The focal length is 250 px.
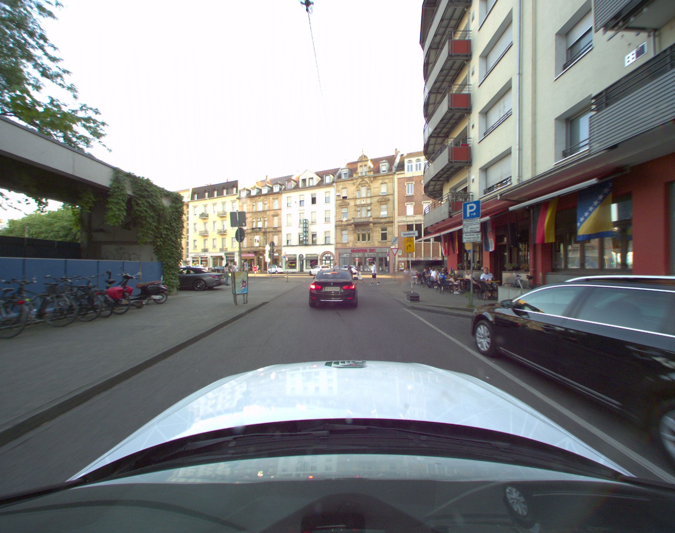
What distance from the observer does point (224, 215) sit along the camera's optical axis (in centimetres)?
5593

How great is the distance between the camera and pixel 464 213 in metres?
8.75

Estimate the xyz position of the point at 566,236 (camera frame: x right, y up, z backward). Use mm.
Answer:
(7498, 924, -8456)

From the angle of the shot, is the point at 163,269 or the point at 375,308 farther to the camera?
the point at 163,269

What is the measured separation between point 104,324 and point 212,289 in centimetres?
990

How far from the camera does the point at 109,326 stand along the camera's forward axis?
609 centimetres

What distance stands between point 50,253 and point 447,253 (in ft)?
66.5

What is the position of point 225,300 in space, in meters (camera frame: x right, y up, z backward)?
(-4.88, -1.49, -10.55)

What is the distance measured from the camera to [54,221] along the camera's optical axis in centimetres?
2467

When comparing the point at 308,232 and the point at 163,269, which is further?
the point at 308,232

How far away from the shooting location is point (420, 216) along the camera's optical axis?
4042cm

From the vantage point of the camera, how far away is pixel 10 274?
20.9 feet

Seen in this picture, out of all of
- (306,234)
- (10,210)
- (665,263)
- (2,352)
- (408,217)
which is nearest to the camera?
(2,352)

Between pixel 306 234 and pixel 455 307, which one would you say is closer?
pixel 455 307

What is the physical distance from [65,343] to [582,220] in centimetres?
1260

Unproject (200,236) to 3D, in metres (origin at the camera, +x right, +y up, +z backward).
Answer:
(-33.44, 6.58, -59.69)

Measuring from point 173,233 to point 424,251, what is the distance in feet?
116

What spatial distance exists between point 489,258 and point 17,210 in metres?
24.5

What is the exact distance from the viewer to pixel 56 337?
5.05 metres

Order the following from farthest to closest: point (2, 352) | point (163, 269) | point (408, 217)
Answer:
point (408, 217) > point (163, 269) > point (2, 352)

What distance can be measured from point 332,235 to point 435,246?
707 inches

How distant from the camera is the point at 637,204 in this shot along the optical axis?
6156 mm

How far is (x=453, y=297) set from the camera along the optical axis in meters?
11.6
